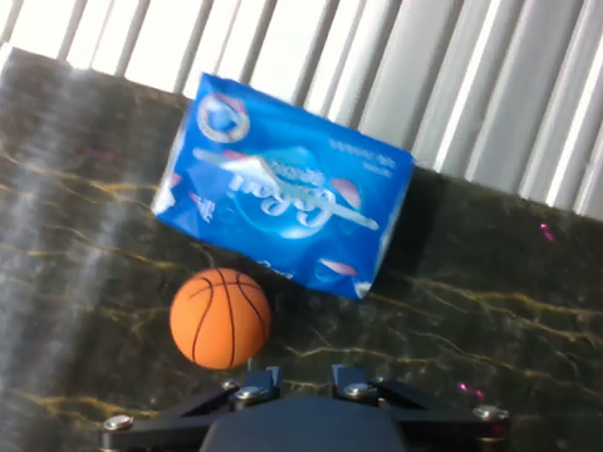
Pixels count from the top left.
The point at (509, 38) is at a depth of 0.384 m.
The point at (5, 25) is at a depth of 0.383 m.
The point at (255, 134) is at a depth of 0.334 m.
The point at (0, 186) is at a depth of 0.382 m.
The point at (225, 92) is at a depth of 0.339 m.
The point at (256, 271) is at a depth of 0.383 m.
